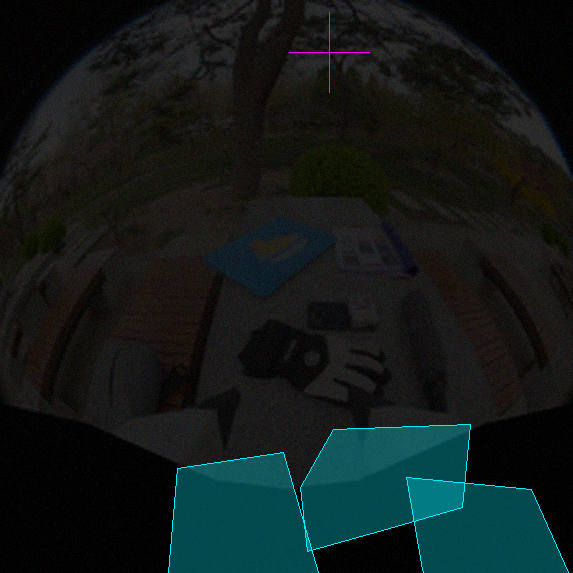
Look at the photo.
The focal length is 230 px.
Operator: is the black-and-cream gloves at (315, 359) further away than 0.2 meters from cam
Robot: Yes
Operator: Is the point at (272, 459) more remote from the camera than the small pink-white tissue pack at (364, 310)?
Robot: No
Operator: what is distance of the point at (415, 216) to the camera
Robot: 2.75 meters
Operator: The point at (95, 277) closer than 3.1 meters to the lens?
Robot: Yes
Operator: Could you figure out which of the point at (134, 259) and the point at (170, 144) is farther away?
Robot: The point at (170, 144)
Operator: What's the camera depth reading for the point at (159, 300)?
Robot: 1.04 meters
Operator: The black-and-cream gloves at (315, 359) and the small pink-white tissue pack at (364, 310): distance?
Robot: 0.15 meters
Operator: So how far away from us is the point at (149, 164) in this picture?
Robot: 4.03 meters
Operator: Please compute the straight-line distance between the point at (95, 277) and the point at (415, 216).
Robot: 3.81 meters
